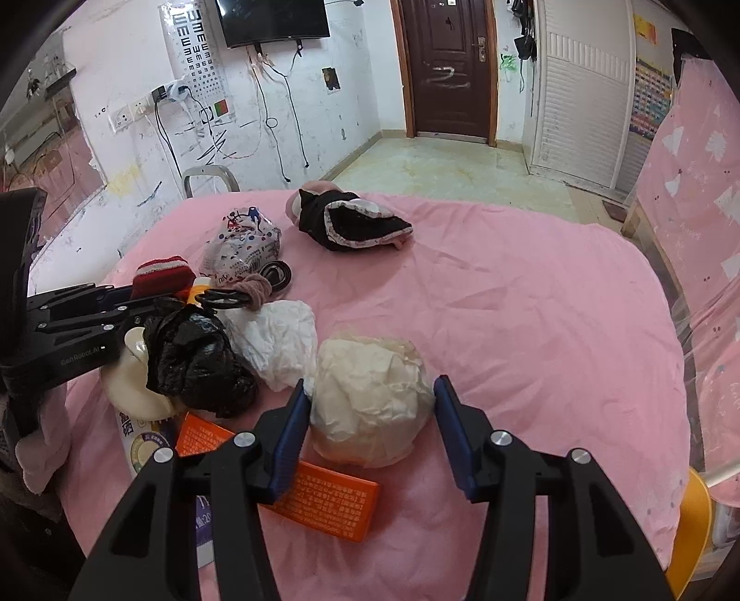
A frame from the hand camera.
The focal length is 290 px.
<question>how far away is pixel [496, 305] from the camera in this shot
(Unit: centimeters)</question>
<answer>about 15.1 centimeters</answer>
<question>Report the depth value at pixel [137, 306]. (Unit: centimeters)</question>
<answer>about 13.6 centimeters</answer>
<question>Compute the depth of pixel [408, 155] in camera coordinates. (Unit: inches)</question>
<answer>about 85.2 inches</answer>
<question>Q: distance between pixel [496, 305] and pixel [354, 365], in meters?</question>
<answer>about 0.094 meters</answer>
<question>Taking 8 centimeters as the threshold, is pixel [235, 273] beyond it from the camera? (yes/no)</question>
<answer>yes</answer>
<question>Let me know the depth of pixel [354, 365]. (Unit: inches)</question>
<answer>about 4.1 inches</answer>
